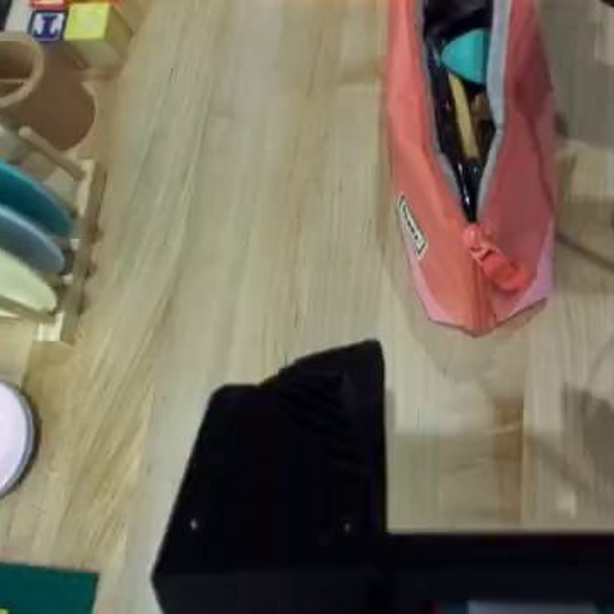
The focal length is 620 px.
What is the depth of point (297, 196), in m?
0.415
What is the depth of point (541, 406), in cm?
36.2
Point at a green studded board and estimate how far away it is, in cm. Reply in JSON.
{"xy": [14, 589], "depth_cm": 36.7}
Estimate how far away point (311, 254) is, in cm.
40.3
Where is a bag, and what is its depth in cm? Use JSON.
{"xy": [480, 224], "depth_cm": 29.9}
